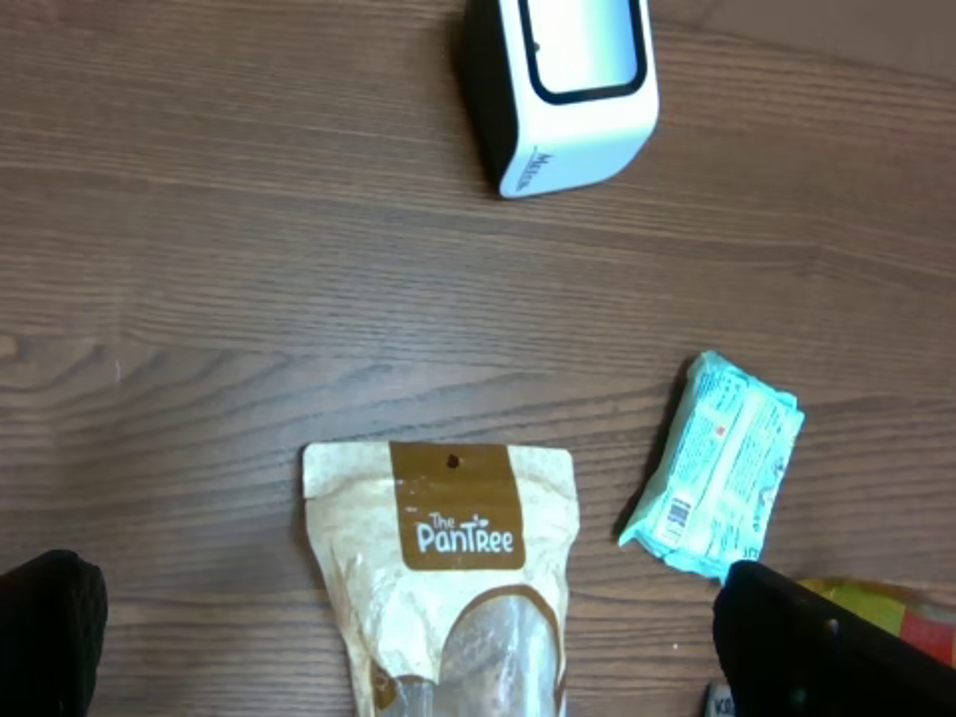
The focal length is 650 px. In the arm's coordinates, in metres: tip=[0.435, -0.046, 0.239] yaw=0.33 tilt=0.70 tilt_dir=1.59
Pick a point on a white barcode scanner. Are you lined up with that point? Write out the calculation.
White barcode scanner: pixel (554, 56)
Going straight down, the gripper lands at: (278, 521)
Error right in the picture ≈ 0.123 m
Error up in the picture ≈ 0.235 m
Picture right, in the arm's axes = (cos(yaw), sin(yaw)) = (cos(0.33), sin(0.33)) = (0.946, 0.324)
Picture up, in the arm's axes = (-sin(yaw), cos(yaw)) = (-0.324, 0.946)
Move = error right × picture right + error up × picture up = 0.123 × (0.946, 0.324) + 0.235 × (-0.324, 0.946) = (0.040, 0.262) m
Goal = tip + move = (0.435, -0.046) + (0.040, 0.262) = (0.475, 0.216) m
Length of the move = √(0.040² + 0.262²) = 0.265 m
Lined up (within 0.02 m)? 0.265 ≥ 0.02, so no
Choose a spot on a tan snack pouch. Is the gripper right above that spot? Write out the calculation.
Tan snack pouch: pixel (445, 520)
Going straight down, the gripper lands at: (278, 521)
Error right in the picture ≈ 0.078 m
Error up in the picture ≈ 0.002 m
Picture right, in the arm's axes = (cos(yaw), sin(yaw)) = (cos(0.33), sin(0.33)) = (0.946, 0.324)
Picture up, in the arm's axes = (-sin(yaw), cos(yaw)) = (-0.324, 0.946)
Move = error right × picture right + error up × picture up = 0.078 × (0.946, 0.324) + 0.002 × (-0.324, 0.946) = (0.073, 0.027) m
Goal = tip + move = (0.435, -0.046) + (0.073, 0.027) = (0.508, -0.019) m
Length of the move = √(0.073² + 0.027²) = 0.078 m
Lined up (within 0.02 m)? 0.078 ≥ 0.02, so no
